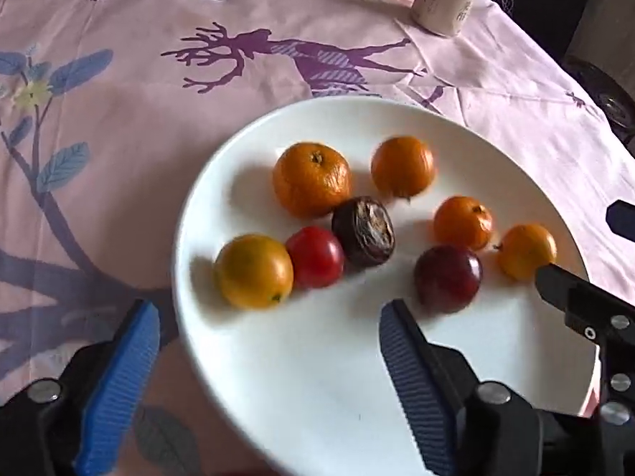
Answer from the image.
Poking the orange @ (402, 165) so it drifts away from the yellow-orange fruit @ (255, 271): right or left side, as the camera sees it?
left

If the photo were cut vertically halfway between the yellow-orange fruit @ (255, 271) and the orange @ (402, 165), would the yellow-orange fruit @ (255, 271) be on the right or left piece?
left

